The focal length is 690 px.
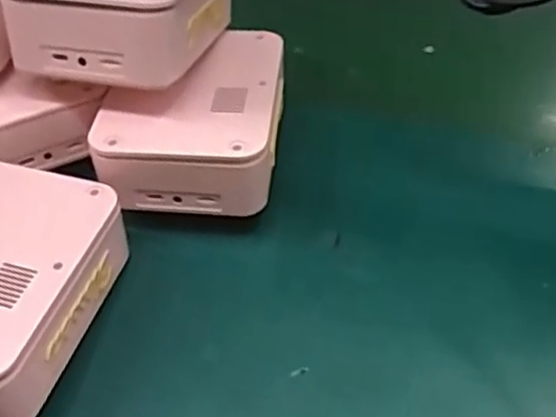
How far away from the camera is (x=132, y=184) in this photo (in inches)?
14.62

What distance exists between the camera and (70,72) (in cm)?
36.4

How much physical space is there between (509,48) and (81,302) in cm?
37.1

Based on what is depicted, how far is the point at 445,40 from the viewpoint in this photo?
51.6 centimetres

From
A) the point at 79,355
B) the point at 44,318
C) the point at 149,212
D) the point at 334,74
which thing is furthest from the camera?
the point at 334,74

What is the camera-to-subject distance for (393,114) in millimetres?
509

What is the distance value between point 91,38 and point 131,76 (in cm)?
2.7

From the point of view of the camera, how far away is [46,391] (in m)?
0.323

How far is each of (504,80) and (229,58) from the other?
0.232 meters

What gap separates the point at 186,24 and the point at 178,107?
0.047 meters

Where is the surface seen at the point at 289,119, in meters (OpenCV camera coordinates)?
(0.008, -0.060, 0.465)

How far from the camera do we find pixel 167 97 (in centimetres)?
38.6

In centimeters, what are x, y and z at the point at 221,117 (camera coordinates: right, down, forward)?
(-3.1, -5.0, 37.5)

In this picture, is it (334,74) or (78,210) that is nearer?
(78,210)

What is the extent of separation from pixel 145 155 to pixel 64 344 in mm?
107

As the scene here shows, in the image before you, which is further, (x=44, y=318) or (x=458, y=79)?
(x=458, y=79)

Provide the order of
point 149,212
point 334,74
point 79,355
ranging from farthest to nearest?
1. point 334,74
2. point 149,212
3. point 79,355

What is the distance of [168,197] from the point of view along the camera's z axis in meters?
0.379

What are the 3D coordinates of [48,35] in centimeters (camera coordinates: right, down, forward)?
(-11.9, -9.0, 35.0)

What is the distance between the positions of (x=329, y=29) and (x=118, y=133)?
187mm

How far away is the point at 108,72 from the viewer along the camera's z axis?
1.183ft

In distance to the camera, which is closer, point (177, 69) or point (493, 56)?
point (177, 69)

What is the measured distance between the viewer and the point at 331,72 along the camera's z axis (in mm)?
484
